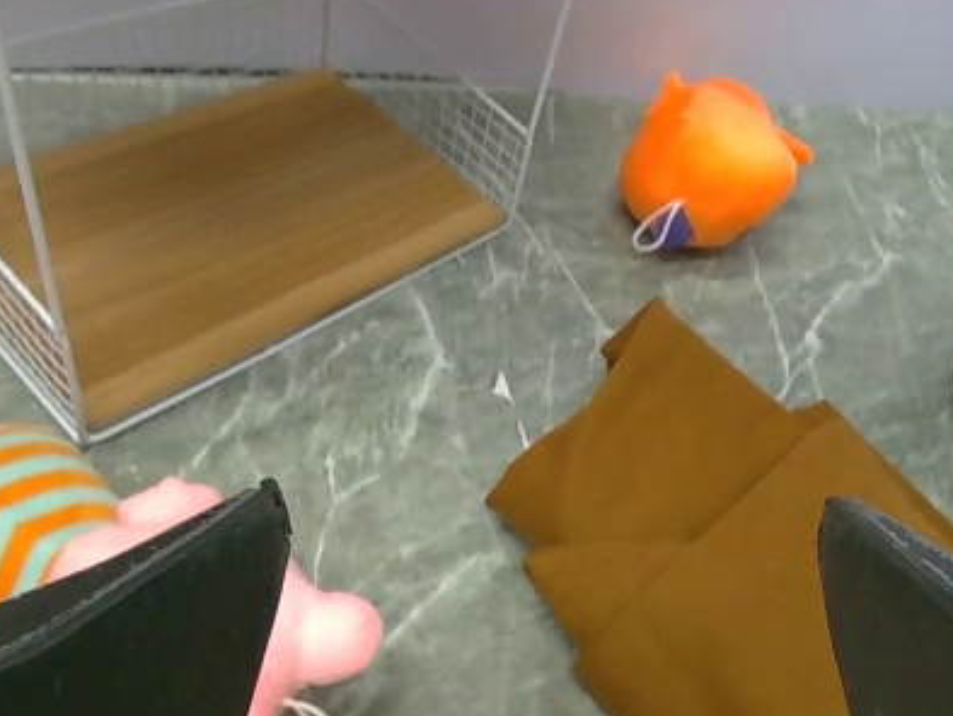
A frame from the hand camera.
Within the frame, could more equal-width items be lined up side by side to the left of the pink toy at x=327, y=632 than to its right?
no
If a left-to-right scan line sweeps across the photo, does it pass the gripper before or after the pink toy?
after
